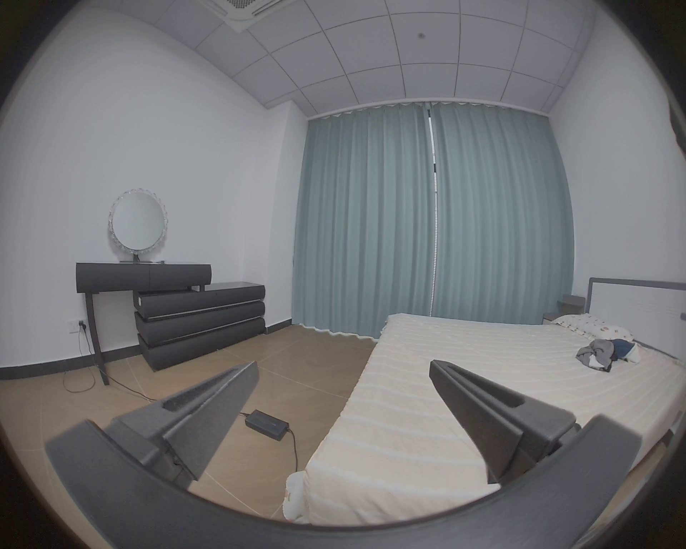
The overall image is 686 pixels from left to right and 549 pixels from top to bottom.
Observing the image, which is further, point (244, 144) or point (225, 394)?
point (244, 144)

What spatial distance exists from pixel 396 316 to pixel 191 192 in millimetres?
2133

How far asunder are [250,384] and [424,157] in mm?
2296

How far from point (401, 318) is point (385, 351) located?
25.55 inches

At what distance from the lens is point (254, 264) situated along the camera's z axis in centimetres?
197.5

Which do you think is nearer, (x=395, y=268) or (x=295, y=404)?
(x=295, y=404)

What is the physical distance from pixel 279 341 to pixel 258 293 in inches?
21.97

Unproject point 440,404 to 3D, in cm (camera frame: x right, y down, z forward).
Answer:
(28.5, 37.3, 42.9)

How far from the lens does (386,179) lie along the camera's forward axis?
6.104 feet

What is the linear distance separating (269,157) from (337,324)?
2.153 metres

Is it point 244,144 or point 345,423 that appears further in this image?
point 244,144

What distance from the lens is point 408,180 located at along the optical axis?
5.818 feet

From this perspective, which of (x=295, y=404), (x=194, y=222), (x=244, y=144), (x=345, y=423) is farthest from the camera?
(x=244, y=144)

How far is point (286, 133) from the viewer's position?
6.133 ft

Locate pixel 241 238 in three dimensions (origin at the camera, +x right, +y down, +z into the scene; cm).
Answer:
(-114.9, -42.2, 195.3)

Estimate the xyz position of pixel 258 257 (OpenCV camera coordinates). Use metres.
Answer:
(-0.920, -0.193, 1.950)

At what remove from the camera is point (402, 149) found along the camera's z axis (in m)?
1.777

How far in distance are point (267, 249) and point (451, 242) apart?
1.896m

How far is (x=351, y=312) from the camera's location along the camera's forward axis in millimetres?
2052

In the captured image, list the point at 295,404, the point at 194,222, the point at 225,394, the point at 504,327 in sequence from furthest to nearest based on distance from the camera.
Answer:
the point at 194,222
the point at 504,327
the point at 295,404
the point at 225,394

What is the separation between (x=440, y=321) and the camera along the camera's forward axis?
1.361 meters

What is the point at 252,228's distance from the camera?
1.980m

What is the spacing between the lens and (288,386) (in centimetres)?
109.3
